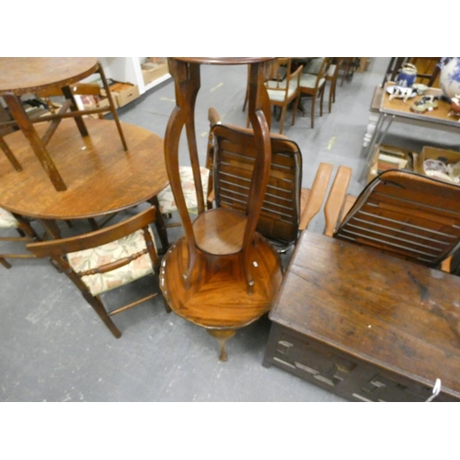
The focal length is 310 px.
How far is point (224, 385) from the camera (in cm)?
147.7
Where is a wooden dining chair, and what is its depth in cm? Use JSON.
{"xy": [106, 260], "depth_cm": 139.4}
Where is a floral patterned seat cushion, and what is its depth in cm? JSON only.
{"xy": [111, 257], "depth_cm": 140.7}
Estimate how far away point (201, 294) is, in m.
1.251
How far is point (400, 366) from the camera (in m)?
0.993
